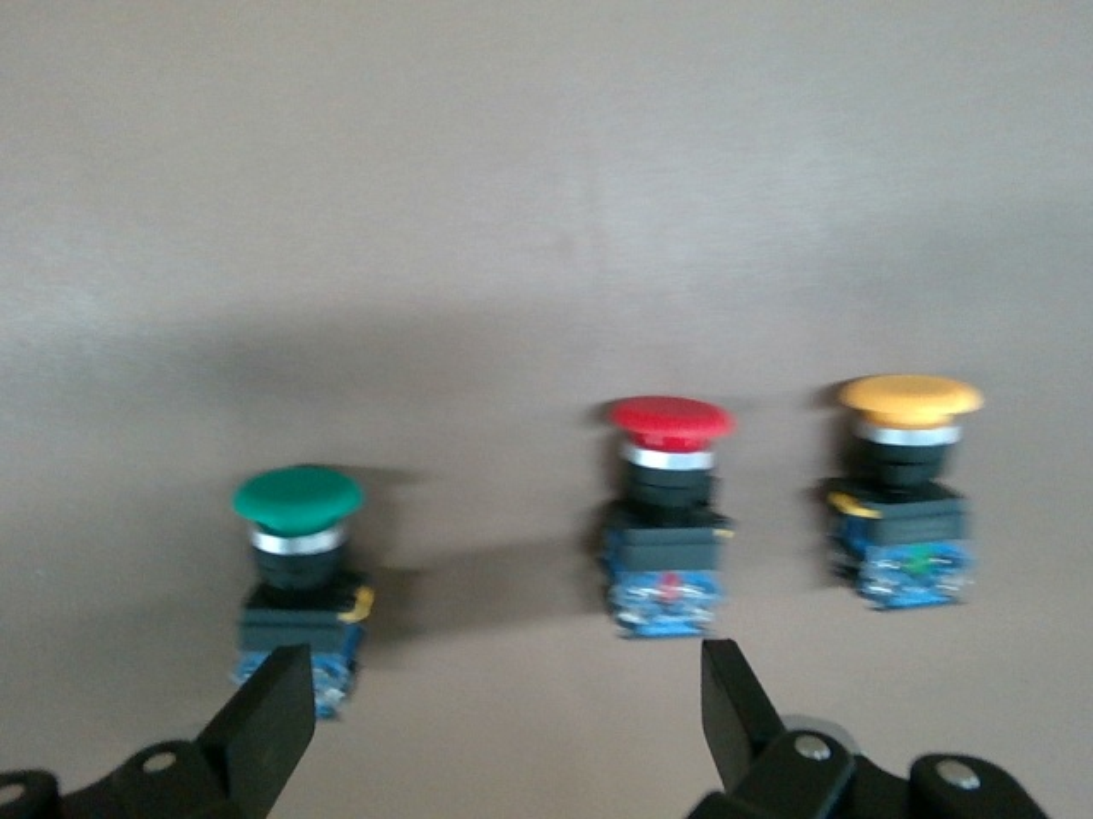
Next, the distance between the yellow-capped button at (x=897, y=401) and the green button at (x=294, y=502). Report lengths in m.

0.195m.

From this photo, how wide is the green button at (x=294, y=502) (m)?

0.037m.

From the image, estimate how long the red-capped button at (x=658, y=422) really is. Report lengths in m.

0.037m.

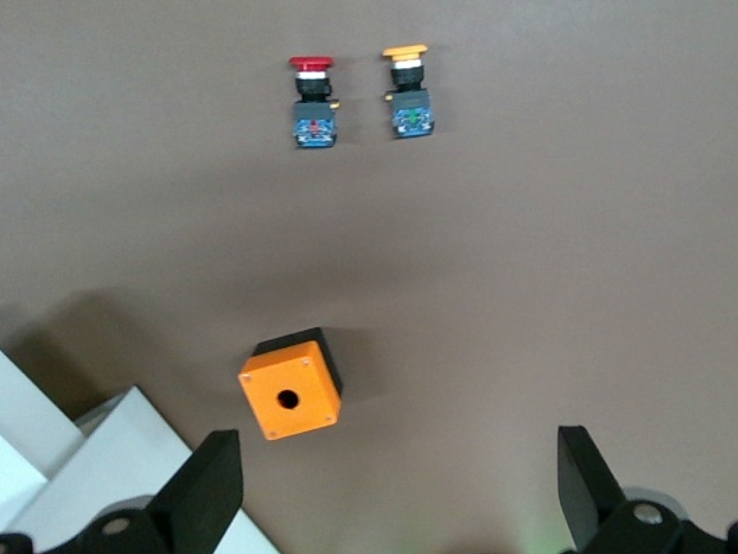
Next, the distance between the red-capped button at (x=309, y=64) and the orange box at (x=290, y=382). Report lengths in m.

0.288m.

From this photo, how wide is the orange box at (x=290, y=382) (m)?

0.091m.

